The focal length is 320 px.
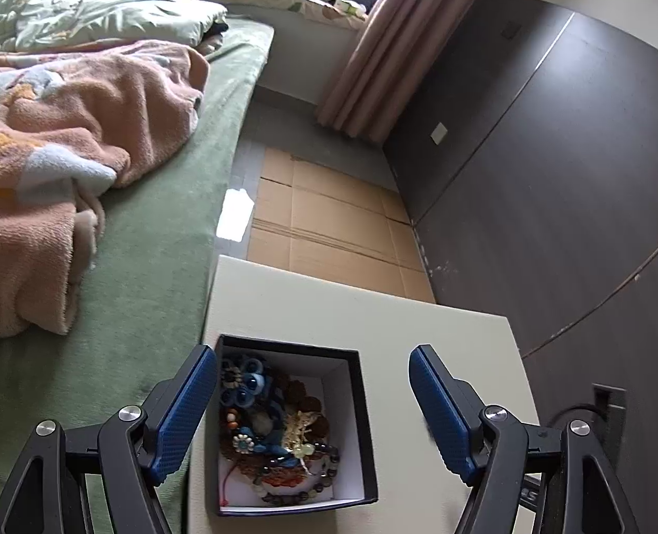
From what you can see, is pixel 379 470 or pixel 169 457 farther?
pixel 379 470

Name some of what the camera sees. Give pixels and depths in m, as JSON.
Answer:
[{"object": "black jewelry box", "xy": [361, 427], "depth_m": 0.204}, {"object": "green bed", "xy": [143, 267], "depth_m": 0.256}]

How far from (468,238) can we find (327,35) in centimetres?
119.0

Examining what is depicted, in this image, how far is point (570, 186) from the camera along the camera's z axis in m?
0.68

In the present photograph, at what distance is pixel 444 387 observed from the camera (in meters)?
0.09

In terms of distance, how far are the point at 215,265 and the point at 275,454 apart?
0.18 m

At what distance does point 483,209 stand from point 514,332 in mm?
441

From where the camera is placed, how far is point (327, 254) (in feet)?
3.45

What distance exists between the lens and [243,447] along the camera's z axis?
177mm

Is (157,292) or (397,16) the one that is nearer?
(157,292)

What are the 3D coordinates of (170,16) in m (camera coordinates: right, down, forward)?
(-0.356, -0.581, 0.493)

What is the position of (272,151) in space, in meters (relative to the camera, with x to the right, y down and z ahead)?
(-0.242, -0.500, 1.296)

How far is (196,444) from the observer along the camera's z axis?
19.2 centimetres

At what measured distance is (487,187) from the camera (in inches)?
39.40

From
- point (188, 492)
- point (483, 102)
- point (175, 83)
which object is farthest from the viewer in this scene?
point (483, 102)

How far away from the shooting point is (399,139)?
5.353 ft

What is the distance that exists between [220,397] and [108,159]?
252 millimetres

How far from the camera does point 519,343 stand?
0.76 meters
